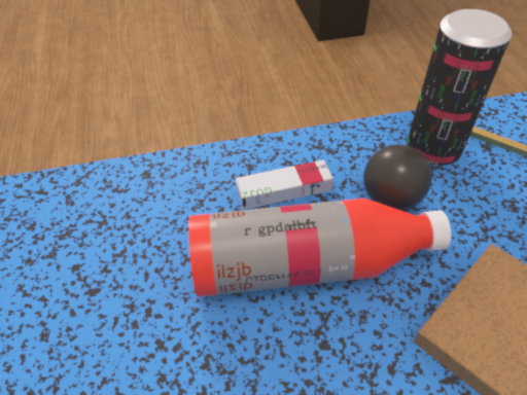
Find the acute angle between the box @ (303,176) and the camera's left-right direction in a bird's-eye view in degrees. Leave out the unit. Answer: 15
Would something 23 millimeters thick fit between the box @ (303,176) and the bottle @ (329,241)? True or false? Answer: true
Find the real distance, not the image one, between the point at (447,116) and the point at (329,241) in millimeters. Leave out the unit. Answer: 166
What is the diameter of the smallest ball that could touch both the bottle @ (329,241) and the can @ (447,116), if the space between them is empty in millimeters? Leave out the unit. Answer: 84
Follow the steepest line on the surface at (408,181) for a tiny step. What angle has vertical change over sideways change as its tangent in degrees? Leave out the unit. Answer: 50
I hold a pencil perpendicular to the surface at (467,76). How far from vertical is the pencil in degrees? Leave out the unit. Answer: 90
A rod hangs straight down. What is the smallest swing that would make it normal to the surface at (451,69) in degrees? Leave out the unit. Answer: 90
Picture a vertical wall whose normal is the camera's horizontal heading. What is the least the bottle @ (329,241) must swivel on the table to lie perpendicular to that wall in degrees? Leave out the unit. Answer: 85
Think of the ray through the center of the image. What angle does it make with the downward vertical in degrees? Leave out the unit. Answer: 41
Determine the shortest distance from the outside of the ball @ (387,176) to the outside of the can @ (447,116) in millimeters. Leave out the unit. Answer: 28
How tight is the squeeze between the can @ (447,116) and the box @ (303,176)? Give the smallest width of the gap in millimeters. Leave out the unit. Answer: 88
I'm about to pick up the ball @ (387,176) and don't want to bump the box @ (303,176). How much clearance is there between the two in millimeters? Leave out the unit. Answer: 26
